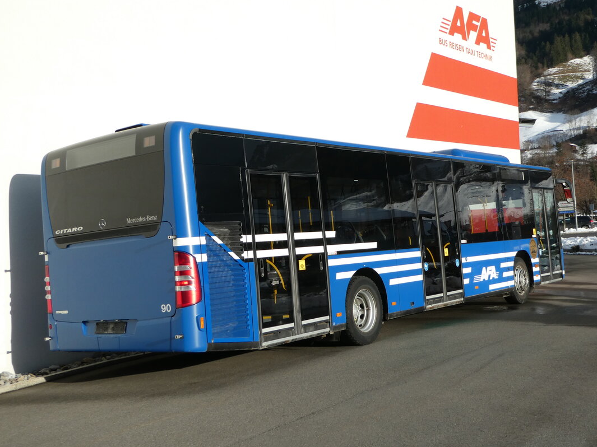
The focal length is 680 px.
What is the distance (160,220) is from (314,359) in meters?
2.89

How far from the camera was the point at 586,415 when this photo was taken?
5643mm

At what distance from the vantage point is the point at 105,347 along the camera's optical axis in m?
7.95

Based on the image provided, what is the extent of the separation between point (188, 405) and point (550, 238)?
460 inches

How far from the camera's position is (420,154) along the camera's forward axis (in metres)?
11.7

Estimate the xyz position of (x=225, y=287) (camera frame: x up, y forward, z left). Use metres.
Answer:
(-0.73, 7.71, 0.83)

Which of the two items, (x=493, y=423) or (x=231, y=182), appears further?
(x=231, y=182)

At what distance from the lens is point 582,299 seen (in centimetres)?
1484

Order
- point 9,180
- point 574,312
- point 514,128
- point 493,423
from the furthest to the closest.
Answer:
point 514,128
point 574,312
point 9,180
point 493,423

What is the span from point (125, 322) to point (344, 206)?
3.54 metres

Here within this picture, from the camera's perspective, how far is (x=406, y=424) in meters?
5.55

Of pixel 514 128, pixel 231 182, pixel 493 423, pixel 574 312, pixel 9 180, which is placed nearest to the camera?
pixel 493 423

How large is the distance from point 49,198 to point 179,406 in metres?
3.46

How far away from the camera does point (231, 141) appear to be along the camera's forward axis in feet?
26.6

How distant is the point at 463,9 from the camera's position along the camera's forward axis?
22497mm

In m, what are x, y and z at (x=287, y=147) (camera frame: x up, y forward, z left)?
(1.00, 8.93, 0.15)

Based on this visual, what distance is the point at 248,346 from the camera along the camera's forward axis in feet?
25.9

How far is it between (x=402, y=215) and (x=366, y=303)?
172 cm

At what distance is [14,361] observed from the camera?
31.1 feet

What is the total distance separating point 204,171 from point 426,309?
17.3ft

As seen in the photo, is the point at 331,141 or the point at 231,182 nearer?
the point at 231,182

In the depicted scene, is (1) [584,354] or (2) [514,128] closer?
(1) [584,354]

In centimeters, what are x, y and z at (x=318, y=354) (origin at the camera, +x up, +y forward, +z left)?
(-181, 937, -28)
